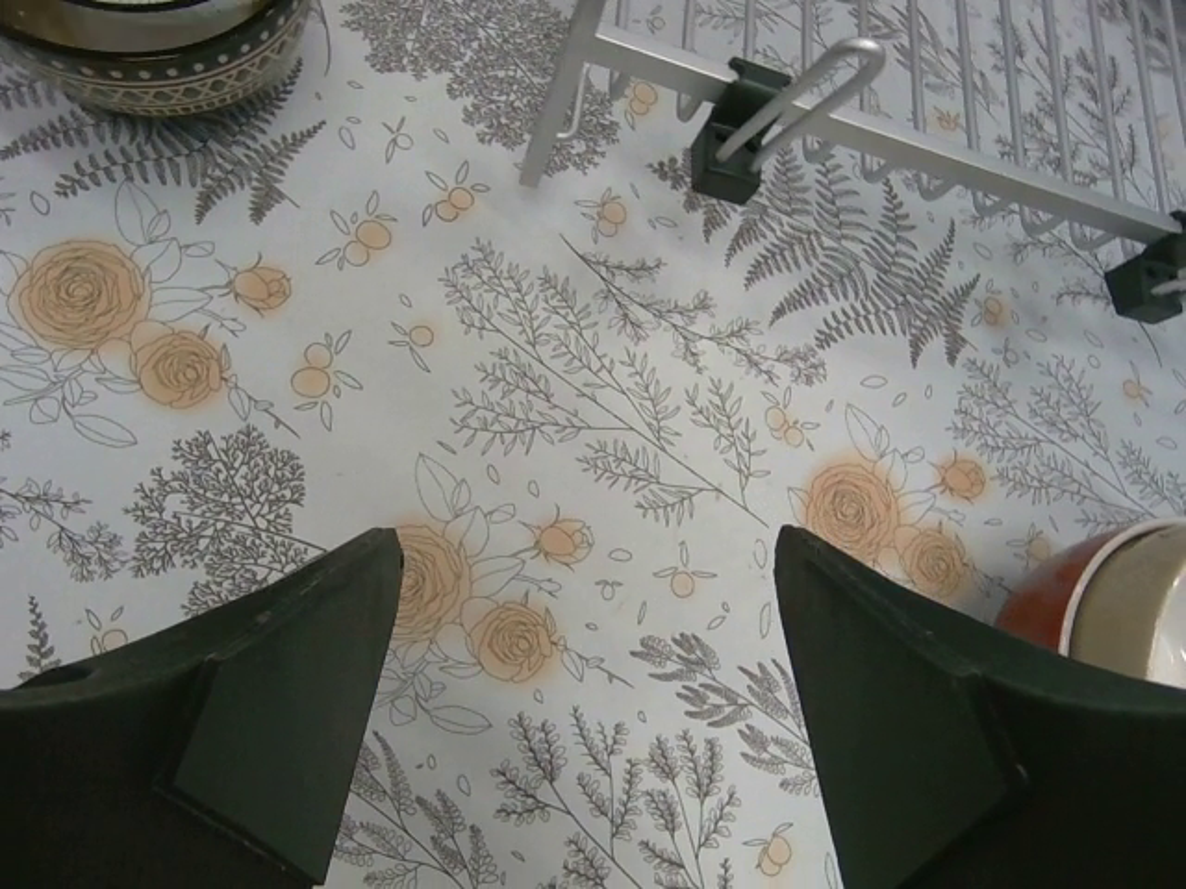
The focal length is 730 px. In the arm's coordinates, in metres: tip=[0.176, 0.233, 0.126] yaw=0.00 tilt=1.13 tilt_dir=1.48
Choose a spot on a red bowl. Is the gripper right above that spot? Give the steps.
Red bowl: at (1094, 601)
Spot straight below the gripper: (527, 583)
Offset right in the image ≈ 0.170 m
Offset up in the image ≈ -0.007 m
Image right, in the arm's axes = (cos(yaw), sin(yaw)) = (cos(0.00), sin(0.00)) = (1.000, 0.000)
Image up, in the arm's axes = (-sin(yaw), cos(yaw)) = (0.000, 1.000)
Move = offset right × image right + offset up × image up = 0.170 × (1.000, 0.000) + (-0.007) × (0.000, 1.000) = (0.170, -0.007) m
New position = tip + move = (0.176, 0.233) + (0.170, -0.007) = (0.346, 0.226) m
Distance to move = √(0.170² + (-0.007)²) = 0.170 m
Lined up (within 0.02 m)? 0.170 ≥ 0.02, so no
